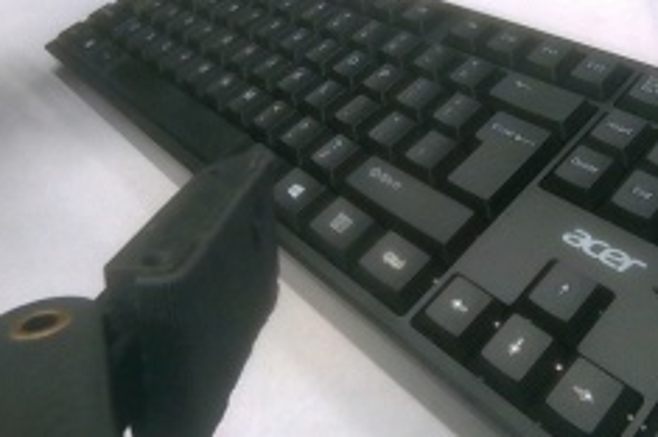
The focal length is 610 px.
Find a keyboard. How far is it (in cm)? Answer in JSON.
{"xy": [480, 141], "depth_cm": 20.0}
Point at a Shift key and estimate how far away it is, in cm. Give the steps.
Position in the image: (427, 214)
Endpoints: (397, 224), (425, 182)
Size in pixels = sqrt((425 - 397)^2 + (224 - 182)^2) = 50 px
Physical size ≈ 1.6 cm
Depth = focal length * physical size / size in pixels = 610 * 1.6 / 50 = 19.5 cm
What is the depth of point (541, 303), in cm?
15.4
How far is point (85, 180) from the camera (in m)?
0.264
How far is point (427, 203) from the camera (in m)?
0.186
